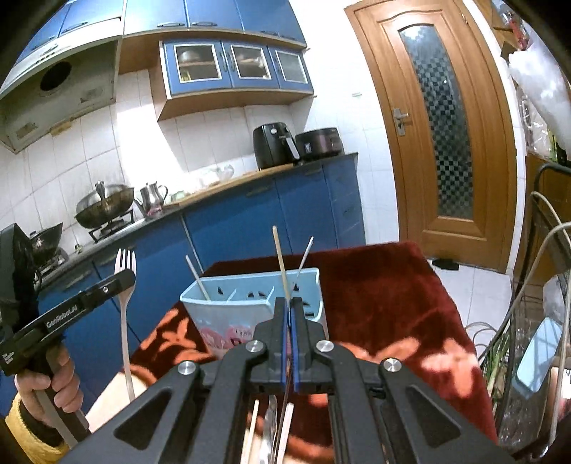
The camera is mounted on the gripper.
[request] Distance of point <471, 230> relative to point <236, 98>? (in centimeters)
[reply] Somewhere around 169.7cm.
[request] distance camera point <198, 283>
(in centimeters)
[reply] It's 32.0cm away.
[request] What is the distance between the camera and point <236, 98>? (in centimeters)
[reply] Approximately 110.7cm.
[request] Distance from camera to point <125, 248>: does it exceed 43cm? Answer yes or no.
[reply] yes
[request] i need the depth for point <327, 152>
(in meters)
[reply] Close to 1.339m.
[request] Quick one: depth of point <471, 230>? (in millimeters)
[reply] 1012mm from the camera.
